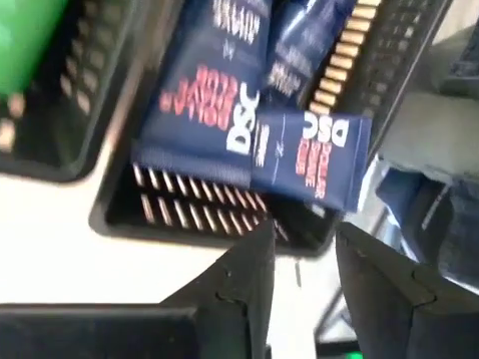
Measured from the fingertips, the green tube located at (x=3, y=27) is 11.2cm away.
